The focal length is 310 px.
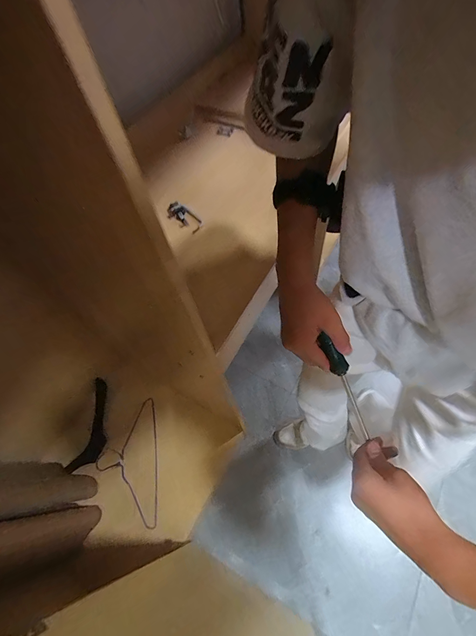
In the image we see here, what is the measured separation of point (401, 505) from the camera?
0.305m

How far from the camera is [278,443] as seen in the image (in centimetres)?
111.0

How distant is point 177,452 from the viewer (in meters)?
1.095

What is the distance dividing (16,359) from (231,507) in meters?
0.846

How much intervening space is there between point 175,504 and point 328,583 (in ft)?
1.722

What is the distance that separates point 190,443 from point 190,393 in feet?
0.589

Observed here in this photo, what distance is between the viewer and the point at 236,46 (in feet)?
3.466

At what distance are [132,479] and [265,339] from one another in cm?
68.4

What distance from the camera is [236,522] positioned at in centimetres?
100.8

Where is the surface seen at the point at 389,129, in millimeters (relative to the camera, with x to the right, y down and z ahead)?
(103, -128, 203)

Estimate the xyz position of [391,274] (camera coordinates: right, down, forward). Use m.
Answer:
(0.168, -0.047, 0.326)

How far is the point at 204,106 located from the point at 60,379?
3.422 feet

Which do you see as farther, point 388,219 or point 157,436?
point 157,436

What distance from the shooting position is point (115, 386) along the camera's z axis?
1190 millimetres

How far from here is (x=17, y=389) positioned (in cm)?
107.6

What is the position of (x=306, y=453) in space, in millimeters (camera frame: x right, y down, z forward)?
(250, 485, 1095)

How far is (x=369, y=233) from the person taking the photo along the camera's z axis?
0.949ft

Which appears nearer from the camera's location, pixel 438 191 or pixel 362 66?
pixel 362 66

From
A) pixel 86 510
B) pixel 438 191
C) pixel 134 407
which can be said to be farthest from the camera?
pixel 134 407

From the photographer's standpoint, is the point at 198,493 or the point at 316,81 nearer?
the point at 316,81

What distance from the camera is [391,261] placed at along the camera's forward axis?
31.2 centimetres

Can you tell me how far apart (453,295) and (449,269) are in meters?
0.032

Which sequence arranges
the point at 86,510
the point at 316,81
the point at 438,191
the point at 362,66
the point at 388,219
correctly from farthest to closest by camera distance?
the point at 86,510
the point at 388,219
the point at 316,81
the point at 438,191
the point at 362,66
